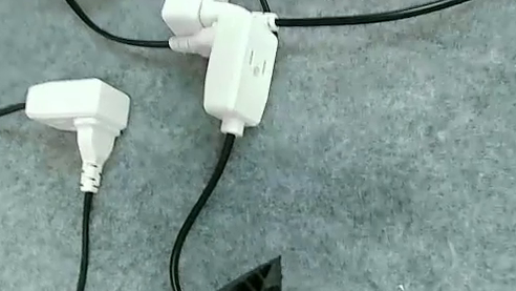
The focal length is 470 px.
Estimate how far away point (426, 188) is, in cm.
20.8
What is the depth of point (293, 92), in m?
0.239
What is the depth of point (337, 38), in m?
0.240
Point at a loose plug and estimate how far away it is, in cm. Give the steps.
Pixel: (78, 106)
Opposite edges: (25, 106), (113, 145)
Apparent size = √((113 - 25)² + (145 - 106)²) = 96 px
True size ≈ 4.9 cm
Depth = focal length × true size / apparent size = 470 × 4.9 / 96 = 24.0 cm
